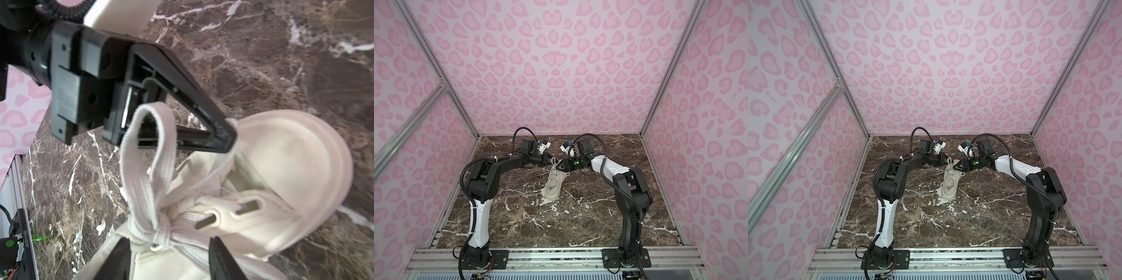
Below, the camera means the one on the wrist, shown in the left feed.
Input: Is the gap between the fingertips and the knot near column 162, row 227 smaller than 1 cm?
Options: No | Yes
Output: No
